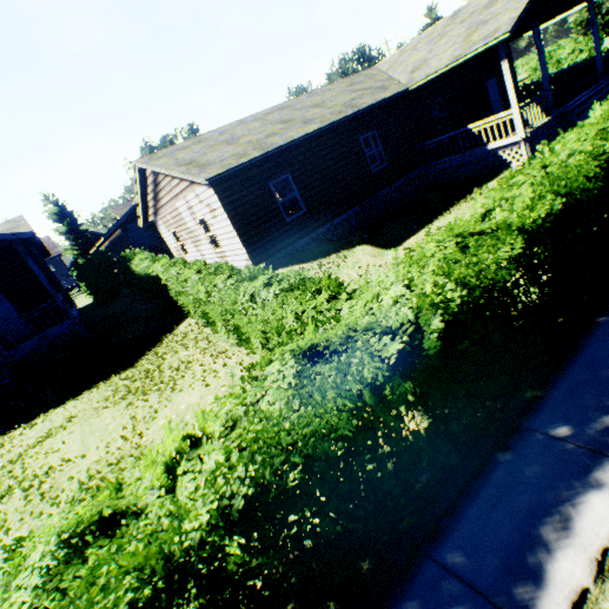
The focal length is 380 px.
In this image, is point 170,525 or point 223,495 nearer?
point 170,525

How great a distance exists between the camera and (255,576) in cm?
279

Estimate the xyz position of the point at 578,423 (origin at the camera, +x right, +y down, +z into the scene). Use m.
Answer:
(2.91, 1.26, 3.95)

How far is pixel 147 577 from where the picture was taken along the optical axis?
2.49 meters

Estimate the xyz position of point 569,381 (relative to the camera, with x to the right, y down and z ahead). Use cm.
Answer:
(319, 92, 448)

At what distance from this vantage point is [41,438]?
9.16 m

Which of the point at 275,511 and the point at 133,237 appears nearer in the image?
the point at 275,511

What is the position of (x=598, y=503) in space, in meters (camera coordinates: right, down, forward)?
(2.55, 1.72, 3.22)

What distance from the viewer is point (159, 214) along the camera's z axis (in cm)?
2000

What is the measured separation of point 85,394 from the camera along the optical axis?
11014 millimetres

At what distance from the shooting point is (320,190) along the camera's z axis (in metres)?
15.3

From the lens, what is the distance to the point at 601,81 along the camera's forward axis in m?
16.9

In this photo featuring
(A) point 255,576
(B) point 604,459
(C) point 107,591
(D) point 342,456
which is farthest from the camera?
(B) point 604,459

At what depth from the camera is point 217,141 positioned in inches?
615

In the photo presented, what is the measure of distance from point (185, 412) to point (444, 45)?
17537 millimetres

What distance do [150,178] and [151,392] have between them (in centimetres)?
1194

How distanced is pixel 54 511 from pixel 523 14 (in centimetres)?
1872

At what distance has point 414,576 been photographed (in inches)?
133

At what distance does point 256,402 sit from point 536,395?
3371mm

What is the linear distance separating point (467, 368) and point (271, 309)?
4.00m

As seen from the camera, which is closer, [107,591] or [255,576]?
[107,591]

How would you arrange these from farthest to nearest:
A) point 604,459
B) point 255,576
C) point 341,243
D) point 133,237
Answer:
1. point 133,237
2. point 341,243
3. point 604,459
4. point 255,576

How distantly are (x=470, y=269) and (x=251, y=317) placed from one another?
5371mm
